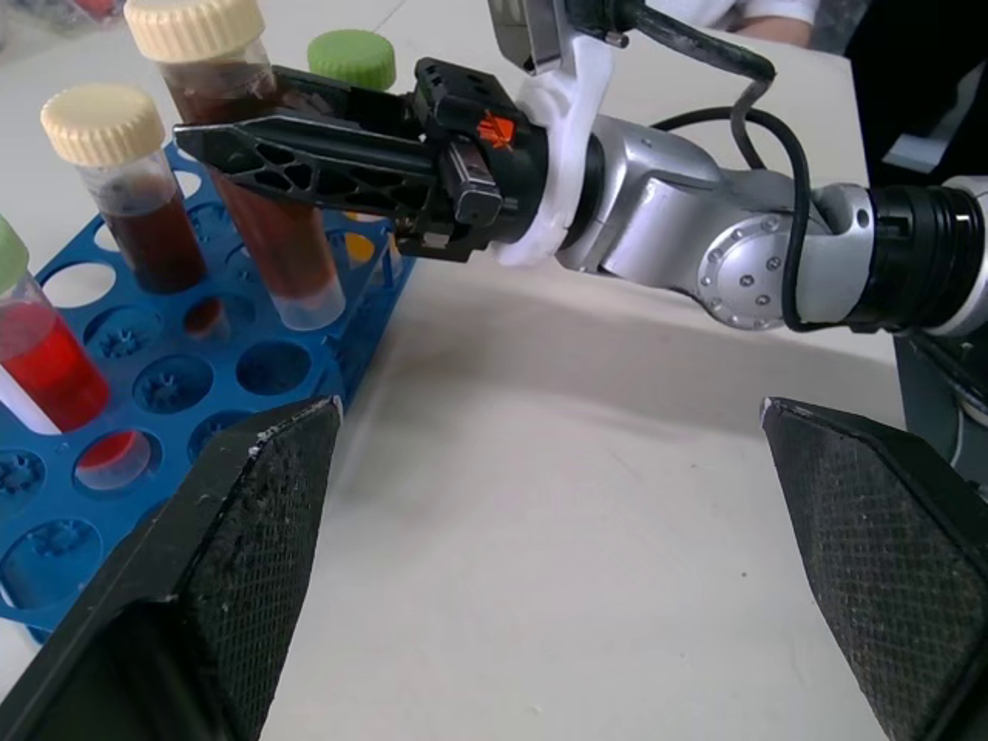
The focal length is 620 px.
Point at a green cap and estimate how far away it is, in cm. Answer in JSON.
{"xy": [358, 57], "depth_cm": 23.4}
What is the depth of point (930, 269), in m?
0.23
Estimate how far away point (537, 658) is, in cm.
22.0
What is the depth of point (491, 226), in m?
0.21
